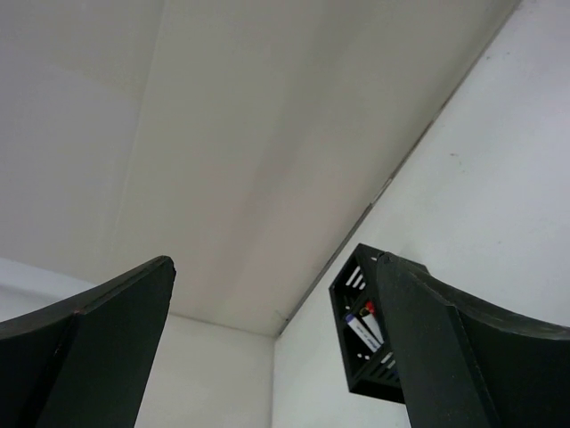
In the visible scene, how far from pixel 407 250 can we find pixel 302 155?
30.9 cm

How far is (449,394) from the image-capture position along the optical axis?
0.274 feet

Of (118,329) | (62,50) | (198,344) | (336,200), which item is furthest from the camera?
(198,344)

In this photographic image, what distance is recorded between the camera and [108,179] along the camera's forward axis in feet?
2.721

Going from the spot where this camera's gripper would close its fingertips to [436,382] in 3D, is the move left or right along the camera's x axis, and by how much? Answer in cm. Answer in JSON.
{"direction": "right", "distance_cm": 4.4}

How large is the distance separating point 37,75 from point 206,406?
2.896ft

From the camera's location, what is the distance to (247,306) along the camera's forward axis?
110.3 cm

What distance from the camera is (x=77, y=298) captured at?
3.80 inches

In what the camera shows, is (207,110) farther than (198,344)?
No

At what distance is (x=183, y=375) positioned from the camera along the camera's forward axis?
0.989 metres

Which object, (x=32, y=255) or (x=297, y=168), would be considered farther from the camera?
(x=32, y=255)

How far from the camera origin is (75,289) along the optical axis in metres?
1.011

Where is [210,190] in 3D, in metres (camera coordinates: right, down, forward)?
(-0.183, -0.063, 0.846)

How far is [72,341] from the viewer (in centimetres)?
7.9

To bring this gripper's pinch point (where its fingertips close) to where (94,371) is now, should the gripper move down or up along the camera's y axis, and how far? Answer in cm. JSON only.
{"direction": "down", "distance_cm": 2.0}

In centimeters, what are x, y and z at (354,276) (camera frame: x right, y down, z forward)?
(11.1, 9.8, 57.5)

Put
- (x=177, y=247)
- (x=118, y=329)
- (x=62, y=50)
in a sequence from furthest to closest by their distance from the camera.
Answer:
1. (x=177, y=247)
2. (x=62, y=50)
3. (x=118, y=329)

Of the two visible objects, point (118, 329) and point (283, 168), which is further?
point (283, 168)

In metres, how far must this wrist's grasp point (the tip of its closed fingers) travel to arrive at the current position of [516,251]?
0.407

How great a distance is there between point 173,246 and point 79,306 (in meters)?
0.901

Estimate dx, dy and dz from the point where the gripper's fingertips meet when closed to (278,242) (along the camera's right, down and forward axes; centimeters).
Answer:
(-1.7, 4.9, 79.6)

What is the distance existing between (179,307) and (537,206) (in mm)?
981

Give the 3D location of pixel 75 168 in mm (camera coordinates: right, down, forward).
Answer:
(-492, -111, 812)

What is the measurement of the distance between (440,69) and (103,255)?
94.2 centimetres

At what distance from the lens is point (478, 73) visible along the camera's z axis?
2.034 feet

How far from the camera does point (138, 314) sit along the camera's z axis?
0.372 ft

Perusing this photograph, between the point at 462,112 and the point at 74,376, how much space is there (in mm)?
693
